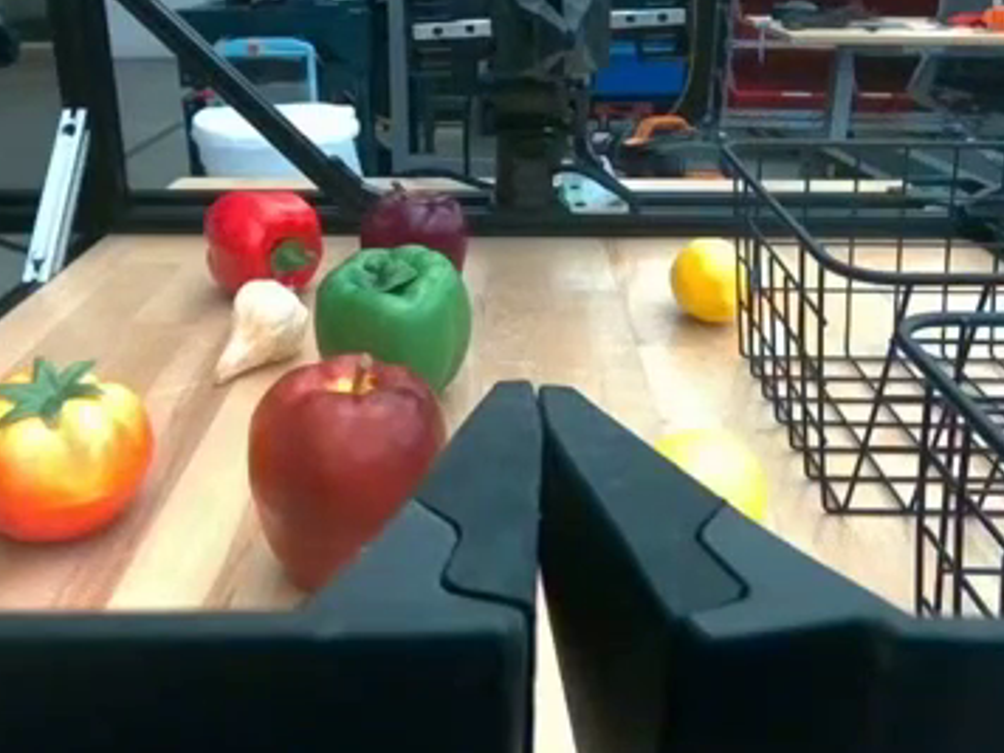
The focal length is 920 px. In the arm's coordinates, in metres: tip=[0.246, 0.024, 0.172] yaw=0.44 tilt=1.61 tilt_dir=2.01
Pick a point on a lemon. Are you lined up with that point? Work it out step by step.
Lemon: pixel (706, 452)
Where the gripper would land, going straight down: below the image
Offset right in the image: about 0.082 m
Offset up in the image: about 0.218 m
Image right, in the arm's axes = (cos(yaw), sin(yaw)) = (cos(0.44), sin(0.44)) = (0.905, 0.426)
Image up, in the arm's axes = (-sin(yaw), cos(yaw)) = (-0.426, 0.905)
Move = offset right * image right + offset up * image up = 0.082 * (0.905, 0.426) + 0.218 * (-0.426, 0.905) = (-0.019, 0.232) m
Target = tip + move = (0.246, 0.024) + (-0.019, 0.232) = (0.227, 0.256) m
Distance to move = sqrt((-0.019)^2 + 0.232^2) = 0.233 m
Lined up (within 0.02 m)? 0.233 >= 0.02, so no
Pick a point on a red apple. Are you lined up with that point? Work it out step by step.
Red apple: pixel (348, 424)
Where the gripper would land, going straight down: below the image
Offset right in the image: about -0.053 m
Offset up in the image: about 0.192 m
Image right, in the arm's axes = (cos(yaw), sin(yaw)) = (cos(0.44), sin(0.44)) = (0.905, 0.426)
Image up, in the arm's axes = (-sin(yaw), cos(yaw)) = (-0.426, 0.905)
Move = offset right * image right + offset up * image up = -0.053 * (0.905, 0.426) + 0.192 * (-0.426, 0.905) = (-0.130, 0.151) m
Target = tip + move = (0.246, 0.024) + (-0.130, 0.151) = (0.116, 0.175) m
Distance to move = sqrt((-0.130)^2 + 0.151^2) = 0.199 m
Lined up (within 0.02 m)? 0.199 >= 0.02, so no
